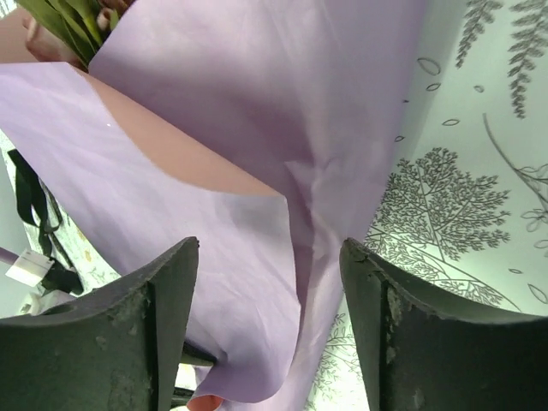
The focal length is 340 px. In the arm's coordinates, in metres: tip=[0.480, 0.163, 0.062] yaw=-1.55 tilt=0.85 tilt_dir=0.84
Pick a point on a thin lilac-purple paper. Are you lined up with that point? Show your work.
Thin lilac-purple paper: at (289, 87)
Spot straight below the gripper: (310, 222)
Error right in the image ≈ -0.011 m
Error up in the image ≈ 0.066 m
Image right, in the arm's axes = (cos(yaw), sin(yaw)) = (cos(-1.55), sin(-1.55)) = (0.021, -1.000)
Image up, in the arm's axes = (-sin(yaw), cos(yaw)) = (1.000, 0.021)
Move = error right * image right + error up * image up = -0.011 * (0.021, -1.000) + 0.066 * (1.000, 0.021) = (0.066, 0.012) m
Target = tip + move = (0.480, 0.163) + (0.066, 0.012) = (0.546, 0.175) m
Distance to move = sqrt(0.066^2 + 0.012^2) = 0.067 m
Lined up (within 0.02 m)? 0.067 >= 0.02, so no
